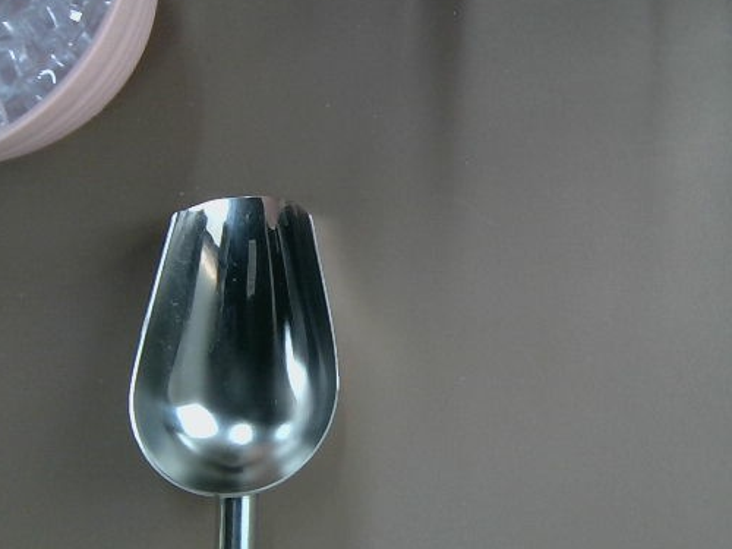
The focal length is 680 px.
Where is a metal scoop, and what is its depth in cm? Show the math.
Location: (234, 378)
Edges: (130, 391), (325, 432)
Size in pixels = sqrt((325 - 130)^2 + (432 - 391)^2) = 199 px
Real size ≈ 9.5 cm
Distance from the camera = focal length * real size / size in pixels = 680 * 9.5 / 199 = 32.5 cm
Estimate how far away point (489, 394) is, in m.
0.36
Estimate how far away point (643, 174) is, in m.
0.36
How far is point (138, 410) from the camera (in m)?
0.32
